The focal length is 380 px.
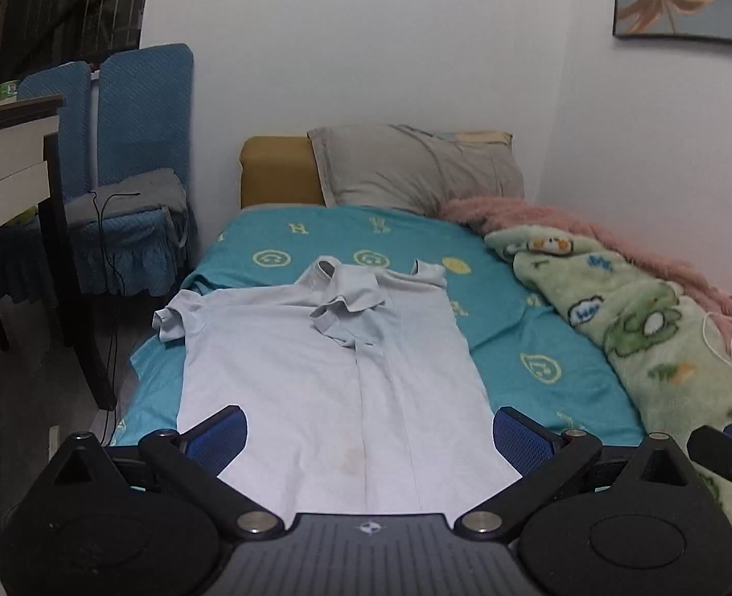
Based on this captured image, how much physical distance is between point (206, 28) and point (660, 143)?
1.465 metres

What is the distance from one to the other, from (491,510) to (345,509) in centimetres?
28.7

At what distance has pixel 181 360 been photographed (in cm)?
47.4

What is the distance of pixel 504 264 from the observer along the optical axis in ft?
2.934

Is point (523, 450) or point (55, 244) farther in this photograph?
point (55, 244)

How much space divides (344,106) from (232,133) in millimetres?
391

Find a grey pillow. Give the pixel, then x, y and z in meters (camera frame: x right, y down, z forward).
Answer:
(414, 170), at (0.143, -0.381, 1.100)

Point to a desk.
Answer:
(2, 165)

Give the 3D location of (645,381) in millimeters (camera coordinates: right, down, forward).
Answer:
(423, 120, 458)

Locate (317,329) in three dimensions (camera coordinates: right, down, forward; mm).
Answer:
(-69, 44, 536)

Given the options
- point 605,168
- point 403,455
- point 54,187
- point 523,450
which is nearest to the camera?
point 523,450

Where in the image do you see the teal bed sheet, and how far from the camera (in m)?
[537, 351], 0.618 m

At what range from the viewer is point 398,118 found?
1222 mm

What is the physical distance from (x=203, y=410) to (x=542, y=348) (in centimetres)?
54.6

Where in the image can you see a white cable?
(728, 356)

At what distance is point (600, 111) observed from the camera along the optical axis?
1018 millimetres

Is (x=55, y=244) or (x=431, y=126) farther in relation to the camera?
(x=431, y=126)

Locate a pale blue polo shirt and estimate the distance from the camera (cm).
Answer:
(316, 366), 47.0 cm

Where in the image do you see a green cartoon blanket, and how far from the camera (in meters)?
(666, 340), 0.482 meters

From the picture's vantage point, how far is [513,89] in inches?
47.46

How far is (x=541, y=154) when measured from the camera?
4.398ft

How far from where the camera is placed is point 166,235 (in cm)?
95.1

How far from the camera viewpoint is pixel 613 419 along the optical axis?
46.0 cm
